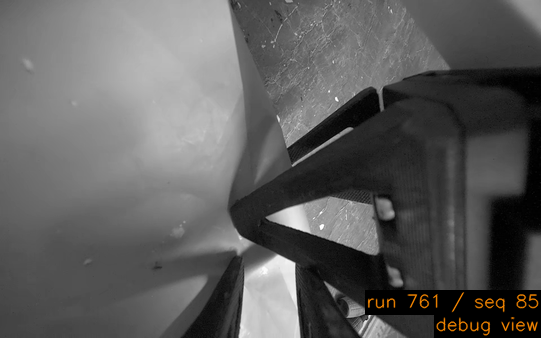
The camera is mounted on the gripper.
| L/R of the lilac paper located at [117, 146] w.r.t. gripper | left |
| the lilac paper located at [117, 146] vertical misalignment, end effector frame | up: 0.066 metres |
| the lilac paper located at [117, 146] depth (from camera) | 0.055 metres |
